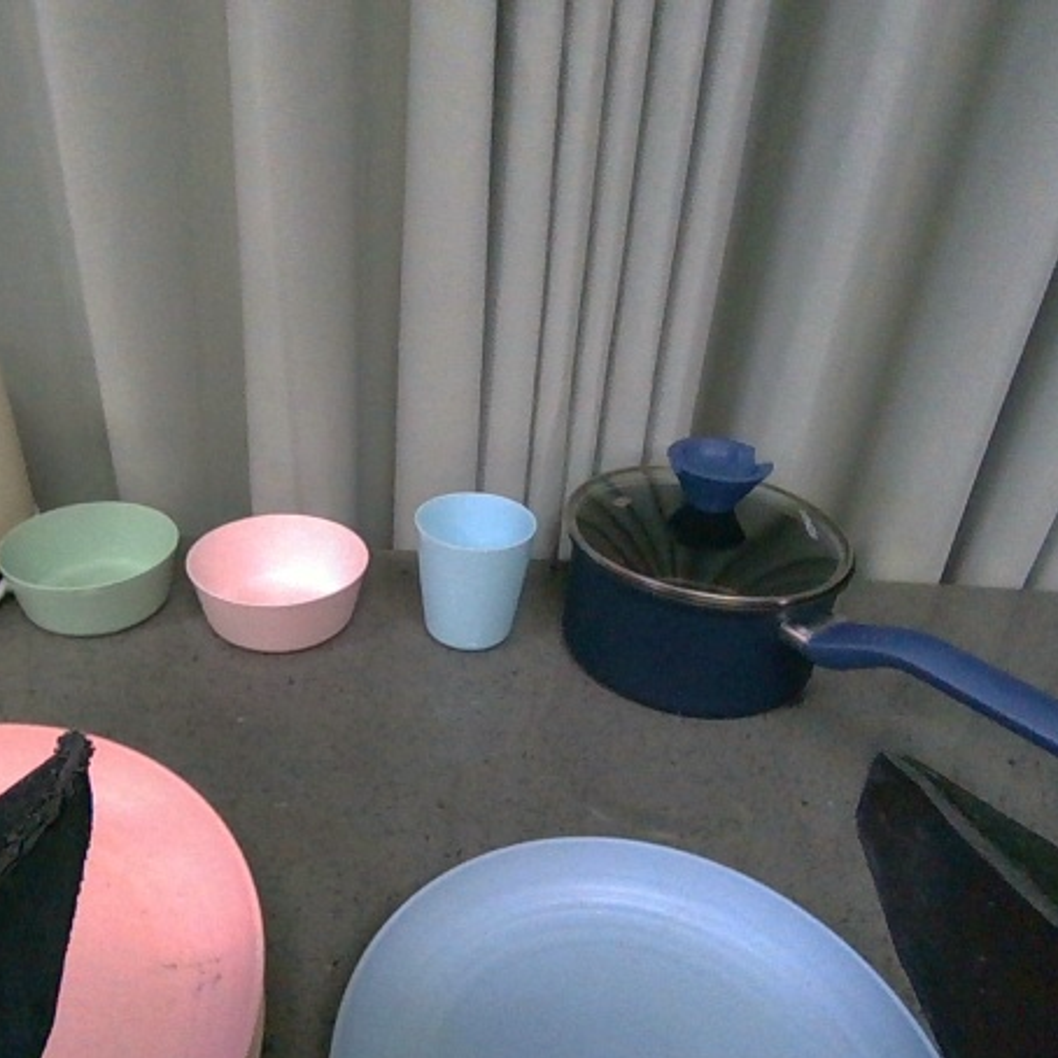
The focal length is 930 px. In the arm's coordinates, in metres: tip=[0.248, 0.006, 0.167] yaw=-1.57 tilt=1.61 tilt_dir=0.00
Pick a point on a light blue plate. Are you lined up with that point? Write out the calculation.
Light blue plate: pixel (649, 991)
Where the gripper would land if lowered straight down: below the picture
Offset right in the picture ≈ 0.093 m
Offset up in the picture ≈ 0.177 m
Picture right, in the arm's axes = (cos(yaw), sin(yaw)) = (cos(-1.57), sin(-1.57)) = (0.001, -1.000)
Picture up, in the arm's axes = (-sin(yaw), cos(yaw)) = (1.000, 0.001)
Move = offset right × picture right + offset up × picture up = 0.093 × (0.001, -1.000) + 0.177 × (1.000, 0.001) = (0.177, -0.093) m
Target = tip + move = (0.248, 0.006) + (0.177, -0.093) = (0.425, -0.087) m
Distance to move = √(0.177² + (-0.093)²) = 0.200 m
Lined up (within 0.02 m)? 0.200 ≥ 0.02, so no
